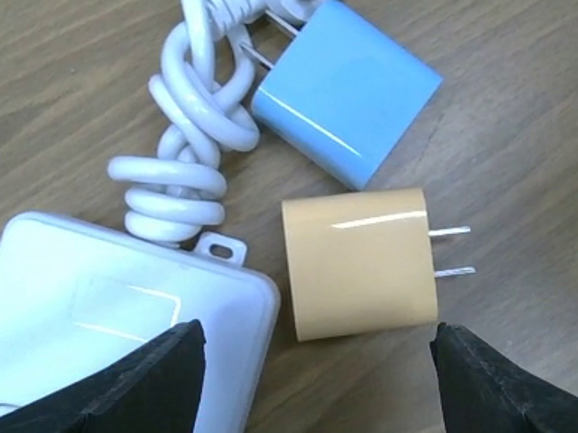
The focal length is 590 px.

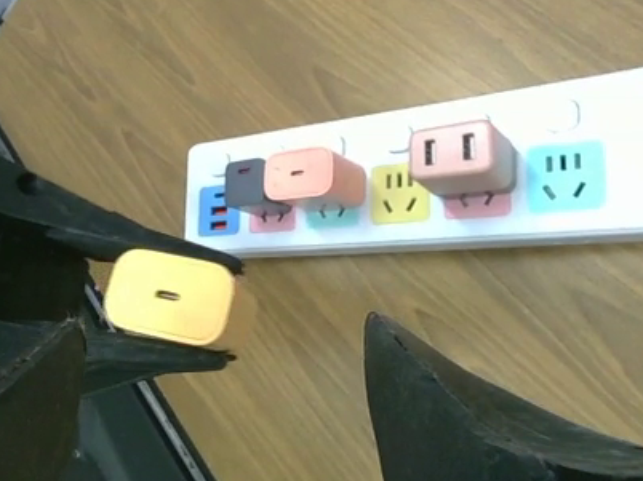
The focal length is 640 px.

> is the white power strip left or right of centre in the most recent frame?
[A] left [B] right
[B] right
